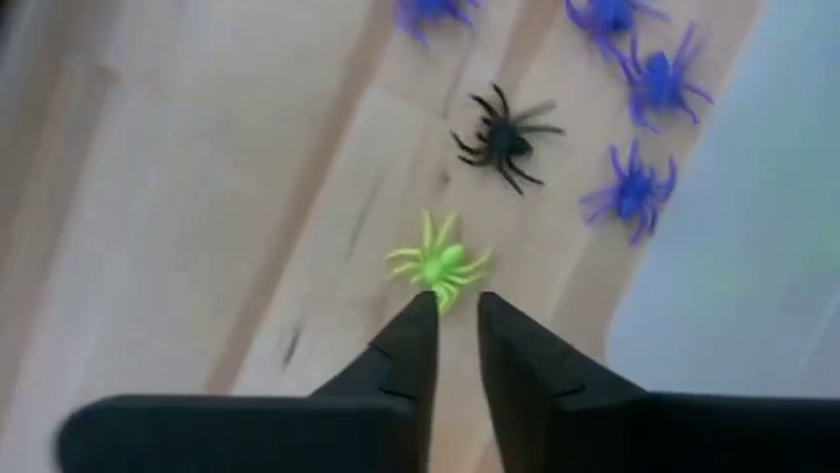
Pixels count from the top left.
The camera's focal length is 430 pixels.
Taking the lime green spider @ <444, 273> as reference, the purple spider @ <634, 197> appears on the right side in the photo.
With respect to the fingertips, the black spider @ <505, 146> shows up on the right side of the frame.
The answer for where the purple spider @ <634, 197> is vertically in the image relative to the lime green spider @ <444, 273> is up.
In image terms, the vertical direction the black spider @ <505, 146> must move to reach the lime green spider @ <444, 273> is down.
